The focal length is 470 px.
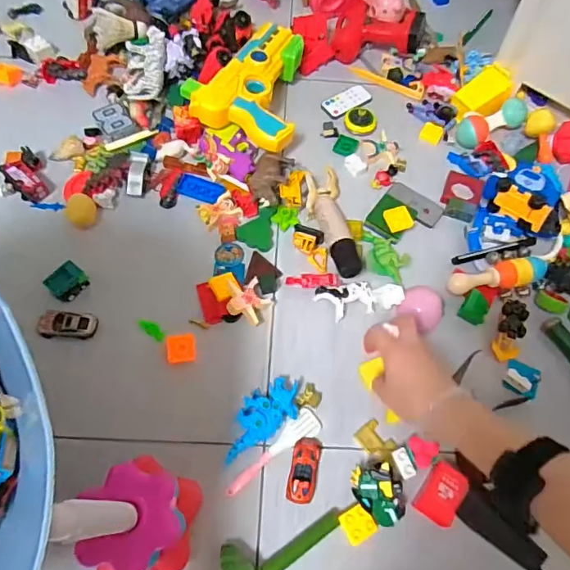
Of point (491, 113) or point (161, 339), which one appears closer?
point (161, 339)

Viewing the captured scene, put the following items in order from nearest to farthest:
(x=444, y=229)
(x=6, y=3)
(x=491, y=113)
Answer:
(x=444, y=229), (x=491, y=113), (x=6, y=3)

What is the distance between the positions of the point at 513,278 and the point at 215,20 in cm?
64.4

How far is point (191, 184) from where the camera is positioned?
0.694 m

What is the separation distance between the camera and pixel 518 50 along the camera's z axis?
712mm

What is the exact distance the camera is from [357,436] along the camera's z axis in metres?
0.541

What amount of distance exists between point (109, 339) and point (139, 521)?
238 millimetres

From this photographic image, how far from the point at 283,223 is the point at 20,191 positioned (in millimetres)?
379

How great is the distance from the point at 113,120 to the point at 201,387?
43.3 cm

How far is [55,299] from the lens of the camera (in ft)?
1.973

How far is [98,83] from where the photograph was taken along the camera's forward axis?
794mm

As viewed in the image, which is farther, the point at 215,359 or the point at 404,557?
the point at 215,359

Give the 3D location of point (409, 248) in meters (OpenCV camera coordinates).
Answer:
(0.176, -0.051, 0.656)

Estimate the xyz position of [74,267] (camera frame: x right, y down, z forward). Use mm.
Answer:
(-267, -22, 612)

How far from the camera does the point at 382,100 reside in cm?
80.1

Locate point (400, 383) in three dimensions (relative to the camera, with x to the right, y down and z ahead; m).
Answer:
(0.117, 0.101, 0.472)

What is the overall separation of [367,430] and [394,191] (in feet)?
1.159

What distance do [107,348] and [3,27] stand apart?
25.33 inches

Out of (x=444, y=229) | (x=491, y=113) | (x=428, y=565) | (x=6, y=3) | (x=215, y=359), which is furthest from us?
(x=6, y=3)

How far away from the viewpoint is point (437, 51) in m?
0.806

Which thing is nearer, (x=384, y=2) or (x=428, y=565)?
(x=428, y=565)

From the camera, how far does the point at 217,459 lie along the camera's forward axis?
53.5 centimetres

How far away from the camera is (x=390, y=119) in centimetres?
78.0
